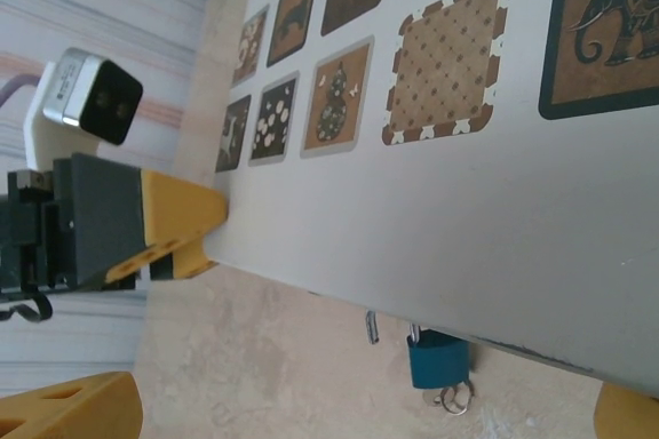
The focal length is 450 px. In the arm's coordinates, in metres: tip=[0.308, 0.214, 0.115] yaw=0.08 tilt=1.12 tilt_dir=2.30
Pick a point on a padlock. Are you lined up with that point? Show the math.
Padlock: pixel (438, 354)
Spot straight below the gripper: (424, 401)
Offset right in the image ~ -0.057 m (measured in the arm's xy plane; from this camera angle, the point appears right of the landing spot)
Offset up in the image ~ 0.017 m
Image right, in the arm's axes = (cos(yaw), sin(yaw)) = (cos(0.08), sin(0.08)) = (0.997, 0.080)
Image up, in the arm's axes = (-sin(yaw), cos(yaw)) = (-0.080, 0.997)
Move = offset right * image right + offset up * image up = -0.057 * (0.997, 0.080) + 0.017 * (-0.080, 0.997) = (-0.058, 0.012) m
Target = tip + move = (0.308, 0.214) + (-0.058, 0.012) = (0.250, 0.226) m
Distance to move = sqrt((-0.058)**2 + 0.012**2) = 0.059 m
Lined up (within 0.02 m)? 0.059 >= 0.02, so no
